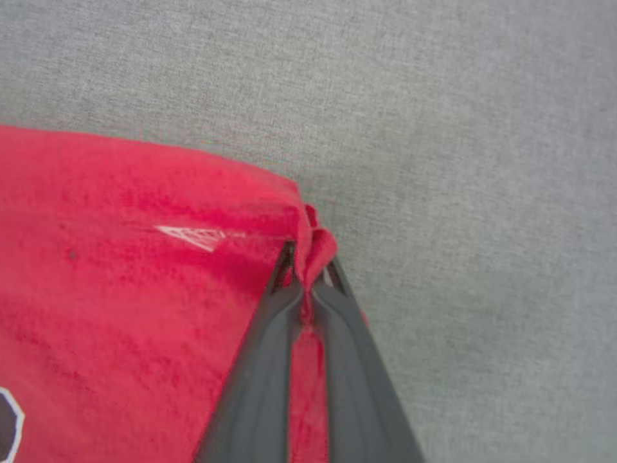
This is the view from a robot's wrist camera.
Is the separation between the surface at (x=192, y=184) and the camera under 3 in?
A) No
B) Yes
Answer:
A)
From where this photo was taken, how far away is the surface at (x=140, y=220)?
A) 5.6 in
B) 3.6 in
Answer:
A)
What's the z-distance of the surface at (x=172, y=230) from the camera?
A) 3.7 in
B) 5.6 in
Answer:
B)
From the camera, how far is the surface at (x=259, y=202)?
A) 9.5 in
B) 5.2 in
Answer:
B)
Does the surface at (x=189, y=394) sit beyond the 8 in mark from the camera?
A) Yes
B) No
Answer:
B)
